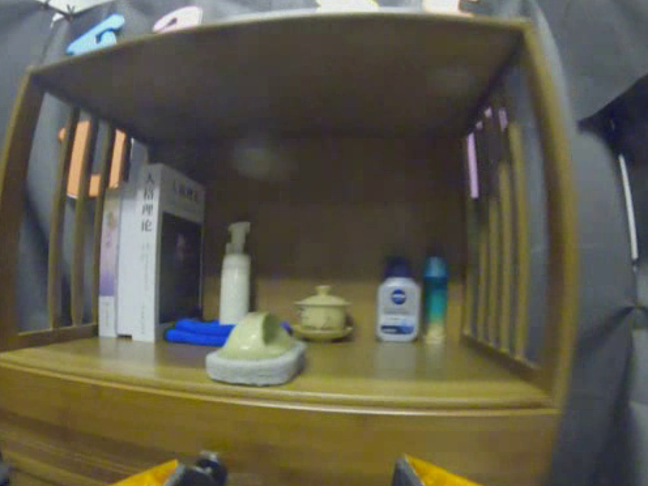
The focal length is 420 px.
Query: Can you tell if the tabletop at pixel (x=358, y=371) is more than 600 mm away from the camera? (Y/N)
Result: N
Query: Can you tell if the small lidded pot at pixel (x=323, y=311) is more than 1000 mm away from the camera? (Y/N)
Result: N
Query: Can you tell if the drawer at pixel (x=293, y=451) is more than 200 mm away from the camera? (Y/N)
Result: Y
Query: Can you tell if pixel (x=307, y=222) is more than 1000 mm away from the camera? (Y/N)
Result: N
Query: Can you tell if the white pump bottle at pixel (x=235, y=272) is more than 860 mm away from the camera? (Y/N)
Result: N
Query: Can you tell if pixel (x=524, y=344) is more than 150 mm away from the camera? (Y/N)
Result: Y
